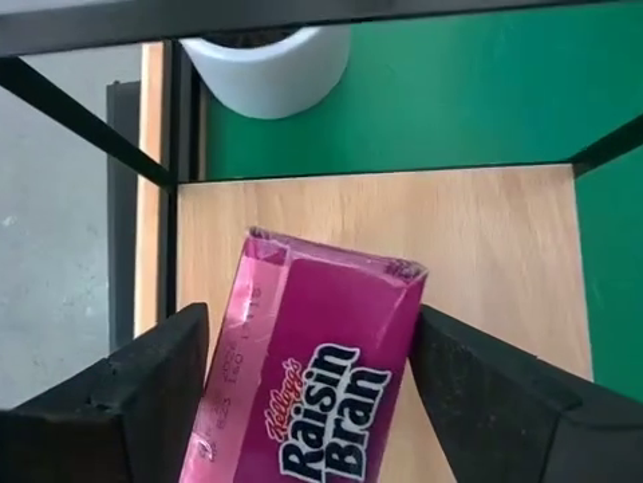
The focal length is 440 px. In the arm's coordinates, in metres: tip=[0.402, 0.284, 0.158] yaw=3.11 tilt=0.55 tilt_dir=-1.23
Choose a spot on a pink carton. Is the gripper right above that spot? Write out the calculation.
Pink carton: pixel (320, 350)
Where the gripper would land: (309, 321)
Error right in the picture ≈ 0.005 m
Error up in the picture ≈ -0.006 m
Picture right, in the arm's axes = (cos(yaw), sin(yaw)) = (cos(3.11), sin(3.11)) = (-1.000, 0.032)
Picture up, in the arm's axes = (-sin(yaw), cos(yaw)) = (-0.032, -1.000)
Move = error right × picture right + error up × picture up = 0.005 × (-1.000, 0.032) + (-0.006) × (-0.032, -1.000) = (-0.005, 0.006) m
New position = tip + move = (0.402, 0.284) + (-0.005, 0.006) = (0.397, 0.290) m
Length of the move = √((-0.005)² + 0.006²) = 0.008 m
Lined up (within 0.02 m)? 0.008 < 0.02, so yes
